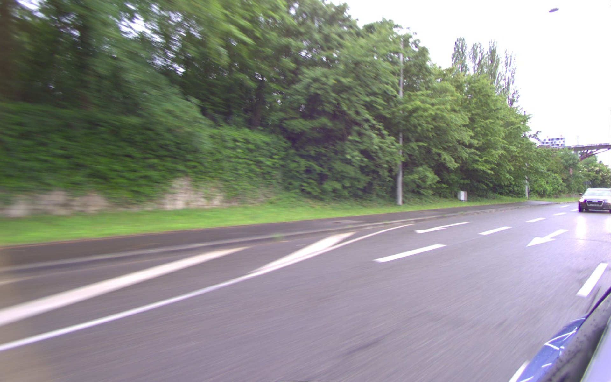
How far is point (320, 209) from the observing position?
16566 mm

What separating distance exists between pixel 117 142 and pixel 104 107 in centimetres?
246

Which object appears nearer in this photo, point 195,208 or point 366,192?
point 195,208

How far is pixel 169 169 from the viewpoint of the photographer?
46.3 feet

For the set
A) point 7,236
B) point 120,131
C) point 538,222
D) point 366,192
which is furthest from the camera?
point 366,192

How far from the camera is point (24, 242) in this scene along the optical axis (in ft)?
24.2

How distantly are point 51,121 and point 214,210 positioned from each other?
21.6ft

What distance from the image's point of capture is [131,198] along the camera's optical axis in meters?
13.2

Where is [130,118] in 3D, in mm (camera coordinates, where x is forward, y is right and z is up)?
(13878, -7488, 2924)

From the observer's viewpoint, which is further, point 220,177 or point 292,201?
point 292,201

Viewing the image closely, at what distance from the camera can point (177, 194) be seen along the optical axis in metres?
14.6

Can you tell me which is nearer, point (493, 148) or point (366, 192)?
point (366, 192)

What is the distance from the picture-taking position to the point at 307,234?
9763mm

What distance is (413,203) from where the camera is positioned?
925 inches

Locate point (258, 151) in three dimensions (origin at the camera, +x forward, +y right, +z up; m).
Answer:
(17.26, -2.36, 1.88)

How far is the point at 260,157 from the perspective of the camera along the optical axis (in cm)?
1707

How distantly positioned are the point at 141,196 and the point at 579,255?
14650mm

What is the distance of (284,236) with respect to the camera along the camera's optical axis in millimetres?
9098

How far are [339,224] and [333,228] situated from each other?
979 millimetres

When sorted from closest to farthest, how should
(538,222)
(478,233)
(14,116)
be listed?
1. (478,233)
2. (14,116)
3. (538,222)

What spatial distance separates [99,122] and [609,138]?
64612 mm

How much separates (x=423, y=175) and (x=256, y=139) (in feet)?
54.0

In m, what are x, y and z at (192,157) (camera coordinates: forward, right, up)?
(14.95, -5.16, 1.36)
